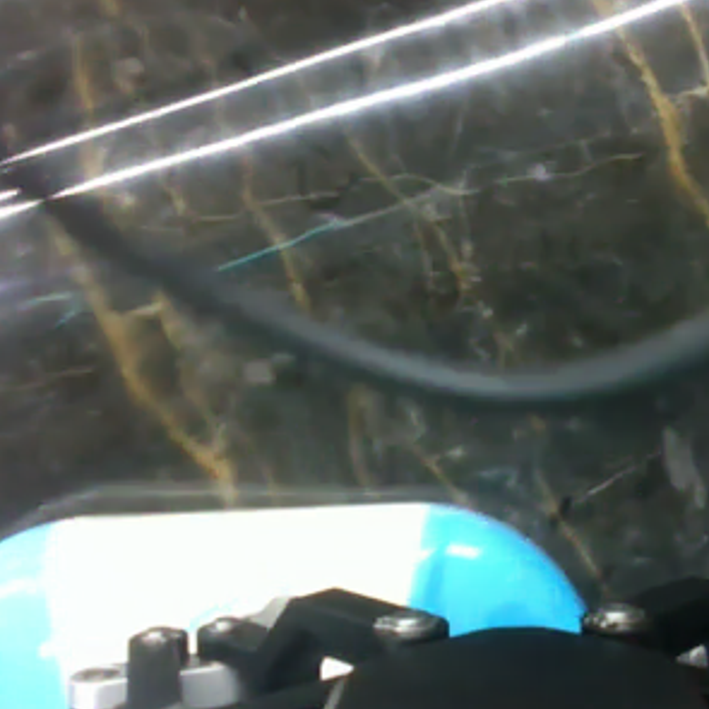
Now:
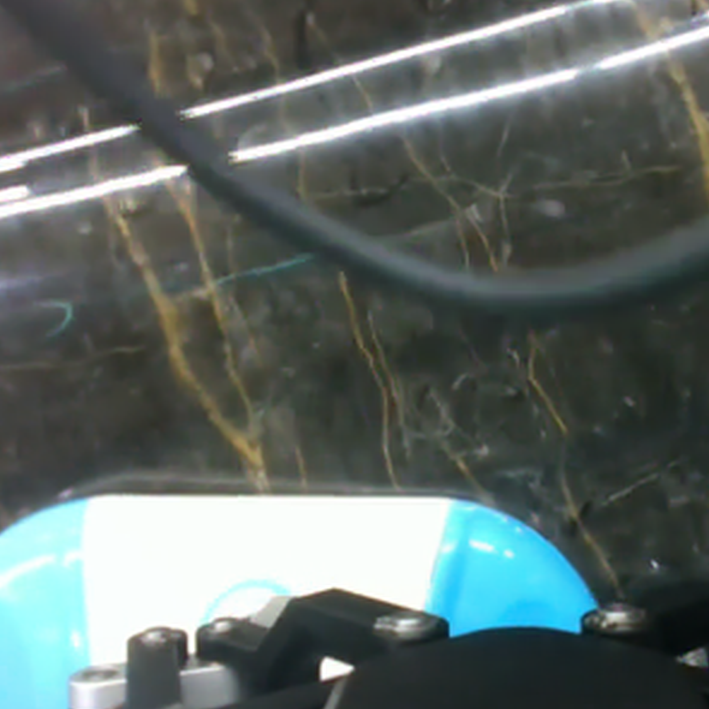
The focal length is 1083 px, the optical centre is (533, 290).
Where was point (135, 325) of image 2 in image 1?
[84, 346]
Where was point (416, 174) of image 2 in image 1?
[367, 174]
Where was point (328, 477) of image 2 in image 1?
[297, 481]
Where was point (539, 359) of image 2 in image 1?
[506, 358]
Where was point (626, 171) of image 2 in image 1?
[587, 161]
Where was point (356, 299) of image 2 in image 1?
[313, 307]
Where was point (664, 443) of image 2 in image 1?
[639, 436]
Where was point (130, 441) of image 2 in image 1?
[90, 464]
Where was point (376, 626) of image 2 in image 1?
on the gripper
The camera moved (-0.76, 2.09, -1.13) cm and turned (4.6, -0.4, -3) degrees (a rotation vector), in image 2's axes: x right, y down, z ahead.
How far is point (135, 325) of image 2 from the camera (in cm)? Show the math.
In image 1: (84, 346)
Lens distortion: small
Without the rotation = (84, 346) rotated by (-4.6, 0.4, 3) degrees = (85, 410)
Parallax in y = 410 - 325 = 85 px
Pixels from centre = 410 - 290 = 120 px
Depth = (focal length × move down - pixels from centre × move ahead) / parallax = (1083 × 2.09 - 120 × (-1.13)) / 85 = (2263.47 - (-135.6)) / 85 = 2399.07 / 85 = 28.2 cm
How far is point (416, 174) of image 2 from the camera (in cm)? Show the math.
In image 1: (367, 174)
Lens distortion: small
Without the rotation = (367, 174) rotated by (-4.6, 0.4, 3) degrees = (380, 253)
Parallax in y = 253 - 174 = 79 px
Pixels from centre = 253 - 290 = -37 px
Depth = (focal length × move down - pixels from centre × move ahead) / parallax = (1083 × 2.09 - (-37) × (-1.13)) / 79 = (2263.47 - 41.81) / 79 = 2221.66 / 79 = 28.1 cm
